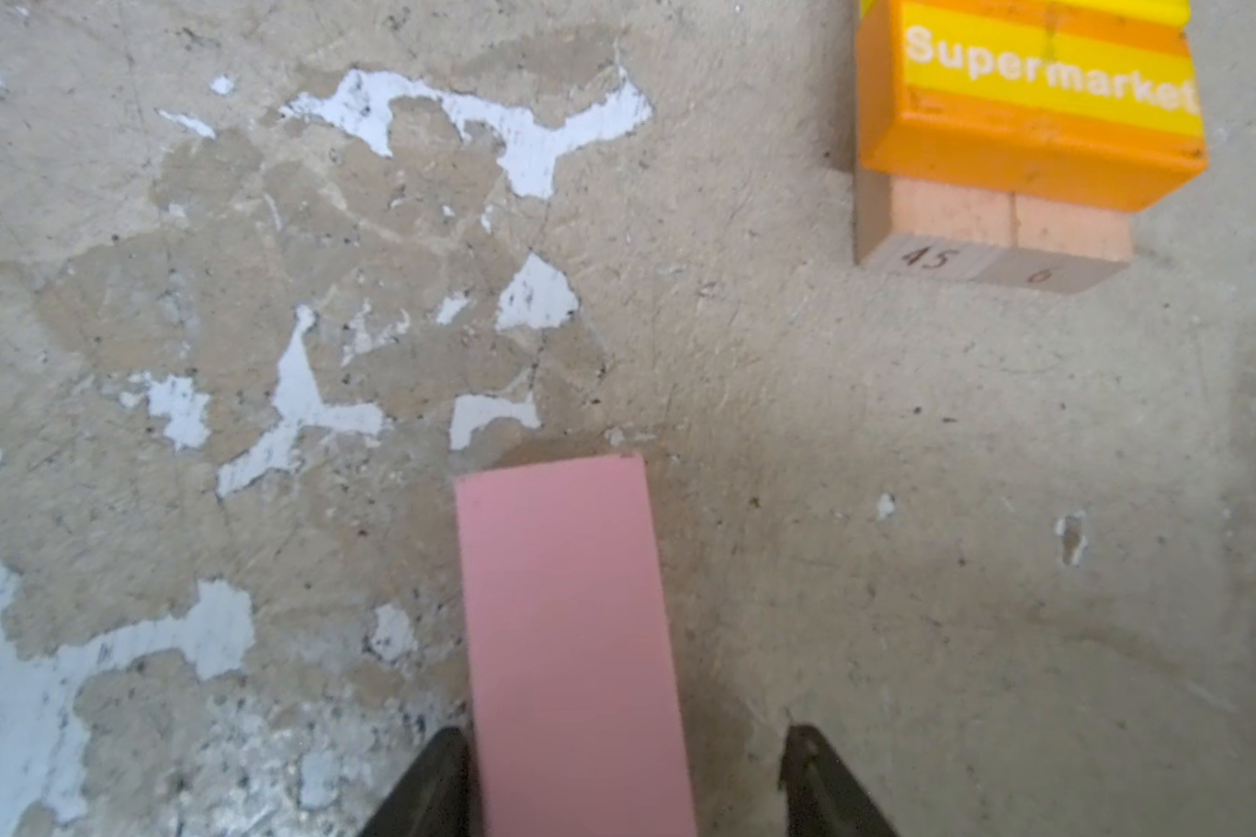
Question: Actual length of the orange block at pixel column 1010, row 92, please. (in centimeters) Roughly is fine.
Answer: 6

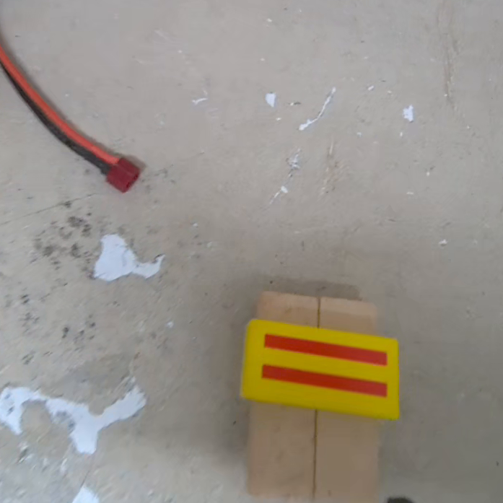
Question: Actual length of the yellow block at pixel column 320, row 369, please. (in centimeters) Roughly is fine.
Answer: 6

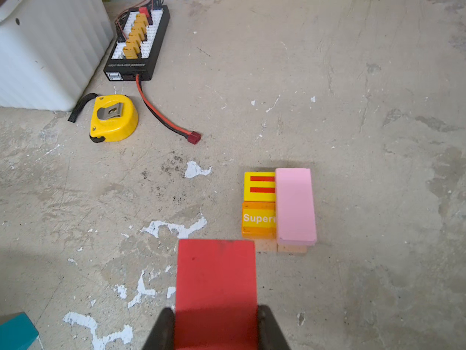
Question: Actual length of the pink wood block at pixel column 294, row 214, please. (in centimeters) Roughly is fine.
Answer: 6

